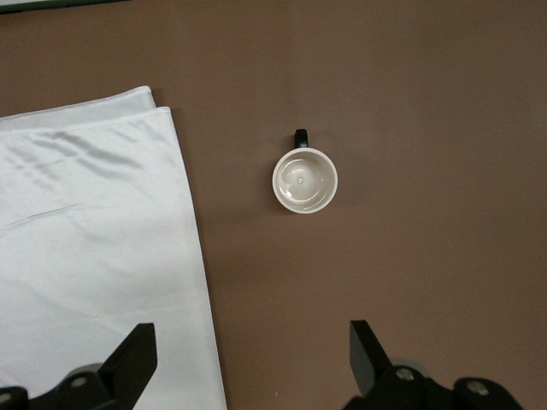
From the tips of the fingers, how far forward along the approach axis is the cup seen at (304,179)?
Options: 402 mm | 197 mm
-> 402 mm
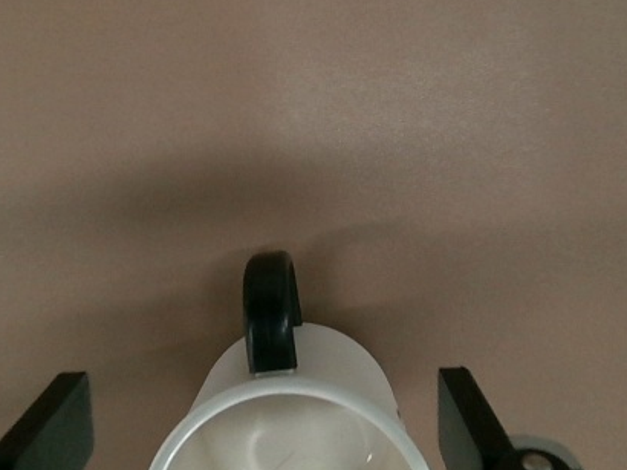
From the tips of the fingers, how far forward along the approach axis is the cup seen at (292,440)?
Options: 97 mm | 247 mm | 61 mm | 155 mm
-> 97 mm
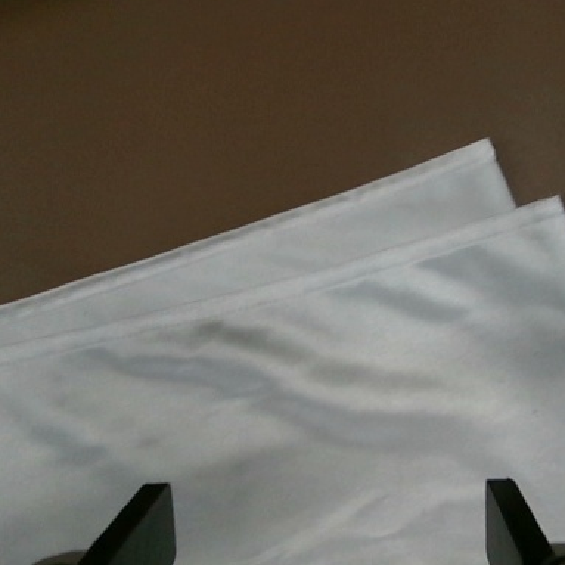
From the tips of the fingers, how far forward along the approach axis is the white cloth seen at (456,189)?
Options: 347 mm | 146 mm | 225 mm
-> 146 mm
